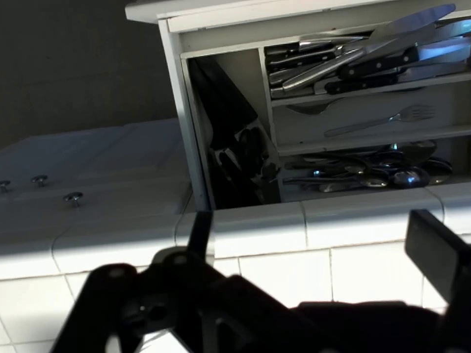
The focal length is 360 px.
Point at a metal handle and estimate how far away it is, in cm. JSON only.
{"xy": [72, 196], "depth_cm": 59.0}
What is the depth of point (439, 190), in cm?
43.7
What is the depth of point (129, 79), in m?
1.342
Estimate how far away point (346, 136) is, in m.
0.562
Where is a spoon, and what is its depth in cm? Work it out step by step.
Pixel: (410, 178)
Endpoints: (391, 179), (429, 175)
Span in the image = √((429 - 391)² + (179 - 175)²) = 38 px
Actual span ≈ 5.6 cm
Depth = focal length · actual span / span in the image = 360 · 5.6 / 38 = 53.1 cm
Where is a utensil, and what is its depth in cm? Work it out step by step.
Pixel: (415, 113)
Endpoints: (343, 126), (434, 109)
Span in the image = √((434 - 343)² + (126 - 109)²) = 93 px
Actual span ≈ 13.7 cm
Depth = focal length · actual span / span in the image = 360 · 13.7 / 93 = 53.0 cm
